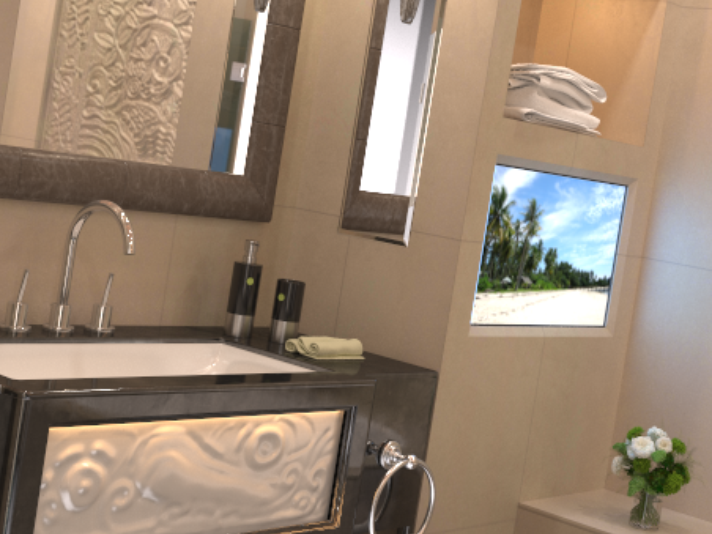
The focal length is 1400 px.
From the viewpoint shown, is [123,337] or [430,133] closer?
[123,337]

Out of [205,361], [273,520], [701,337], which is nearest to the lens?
[273,520]

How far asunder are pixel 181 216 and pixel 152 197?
5.2 inches

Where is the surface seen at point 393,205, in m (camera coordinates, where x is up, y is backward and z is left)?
(0.14, -3.07, -0.08)

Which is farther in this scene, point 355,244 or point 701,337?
point 701,337

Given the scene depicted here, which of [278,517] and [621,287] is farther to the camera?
[621,287]

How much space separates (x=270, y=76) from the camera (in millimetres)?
3093

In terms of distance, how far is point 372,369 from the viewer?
9.37 feet

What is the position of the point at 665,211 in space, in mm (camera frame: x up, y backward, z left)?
(138, -3475, -779)

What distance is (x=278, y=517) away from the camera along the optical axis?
263 centimetres

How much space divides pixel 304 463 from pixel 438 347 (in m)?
0.46

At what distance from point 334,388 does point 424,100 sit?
28.5 inches

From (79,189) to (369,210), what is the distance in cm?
67

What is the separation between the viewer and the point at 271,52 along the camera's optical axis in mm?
3085

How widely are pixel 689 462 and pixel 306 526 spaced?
46.1 inches

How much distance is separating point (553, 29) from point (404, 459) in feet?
4.44

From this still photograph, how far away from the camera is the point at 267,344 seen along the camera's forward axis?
299 cm

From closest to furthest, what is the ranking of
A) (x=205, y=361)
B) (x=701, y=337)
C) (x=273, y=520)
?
(x=273, y=520) < (x=205, y=361) < (x=701, y=337)

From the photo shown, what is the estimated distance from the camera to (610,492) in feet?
11.6

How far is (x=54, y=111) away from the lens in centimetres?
271

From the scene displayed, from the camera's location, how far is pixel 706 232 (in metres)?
3.40

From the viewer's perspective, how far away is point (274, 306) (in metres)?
3.03

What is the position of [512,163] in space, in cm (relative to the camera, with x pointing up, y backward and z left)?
(23, -305, -35)
